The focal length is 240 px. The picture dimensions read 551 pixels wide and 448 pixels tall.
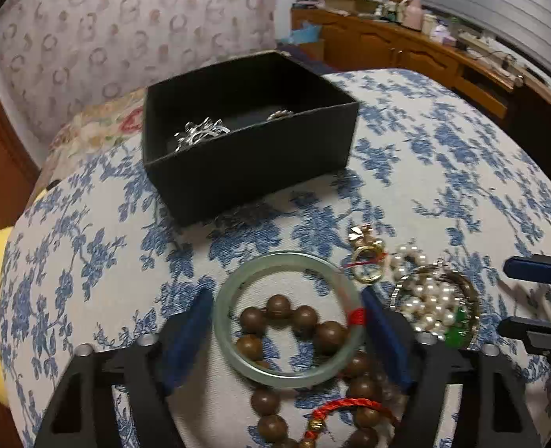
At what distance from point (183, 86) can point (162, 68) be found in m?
1.863

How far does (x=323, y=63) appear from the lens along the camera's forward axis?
1.002m

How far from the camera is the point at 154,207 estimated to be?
163mm

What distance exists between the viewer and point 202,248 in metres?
0.142

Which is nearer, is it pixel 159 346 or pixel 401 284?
pixel 159 346

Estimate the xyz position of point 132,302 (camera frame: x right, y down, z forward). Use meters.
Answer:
(-0.088, 0.047, 0.123)

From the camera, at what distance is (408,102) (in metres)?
0.240

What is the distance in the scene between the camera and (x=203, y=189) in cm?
13.2

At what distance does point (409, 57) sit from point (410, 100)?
120.1 centimetres

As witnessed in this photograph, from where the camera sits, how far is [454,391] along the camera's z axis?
0.264 feet

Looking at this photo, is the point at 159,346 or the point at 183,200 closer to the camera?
the point at 159,346

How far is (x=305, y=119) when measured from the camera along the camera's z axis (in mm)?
121

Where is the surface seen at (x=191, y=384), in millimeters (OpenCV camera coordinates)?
(-44, 80, 98)

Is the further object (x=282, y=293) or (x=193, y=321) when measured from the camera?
(x=282, y=293)

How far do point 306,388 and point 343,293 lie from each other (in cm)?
5.2

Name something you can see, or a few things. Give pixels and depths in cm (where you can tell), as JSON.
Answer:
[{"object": "green pendant", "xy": [457, 332], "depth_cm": 8.9}, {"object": "red cord bracelet", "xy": [347, 409]}, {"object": "jade bangle", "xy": [288, 320]}, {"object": "wooden bead bracelet", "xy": [311, 405]}, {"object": "silver bangle", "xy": [469, 295]}, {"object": "floral cloth", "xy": [445, 165], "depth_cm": 17.6}]

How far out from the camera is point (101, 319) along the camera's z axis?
0.381 ft

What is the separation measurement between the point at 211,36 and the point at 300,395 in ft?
6.995
